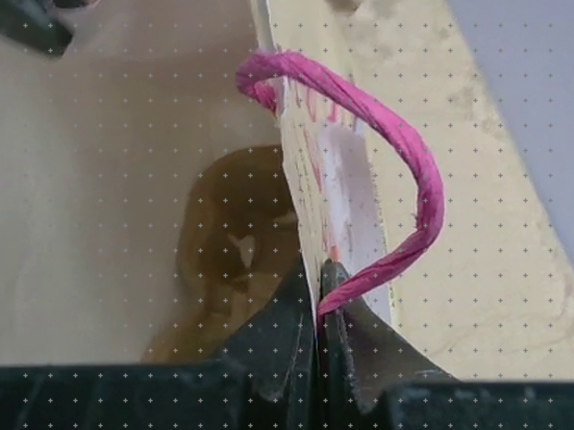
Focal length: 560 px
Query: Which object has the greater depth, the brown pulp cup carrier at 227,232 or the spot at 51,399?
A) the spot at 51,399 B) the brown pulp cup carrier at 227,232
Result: B
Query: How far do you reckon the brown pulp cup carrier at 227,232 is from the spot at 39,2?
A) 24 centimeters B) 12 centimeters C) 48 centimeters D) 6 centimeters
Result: A
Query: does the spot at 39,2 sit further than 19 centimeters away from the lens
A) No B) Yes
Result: A
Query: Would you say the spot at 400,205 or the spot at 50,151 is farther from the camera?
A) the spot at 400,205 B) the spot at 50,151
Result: A
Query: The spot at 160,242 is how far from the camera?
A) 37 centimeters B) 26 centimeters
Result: A
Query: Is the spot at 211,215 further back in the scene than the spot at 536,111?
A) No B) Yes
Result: A
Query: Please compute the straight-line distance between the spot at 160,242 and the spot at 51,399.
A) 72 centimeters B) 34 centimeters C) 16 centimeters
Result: B
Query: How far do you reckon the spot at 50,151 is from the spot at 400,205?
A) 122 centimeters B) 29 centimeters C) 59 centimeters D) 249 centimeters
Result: B
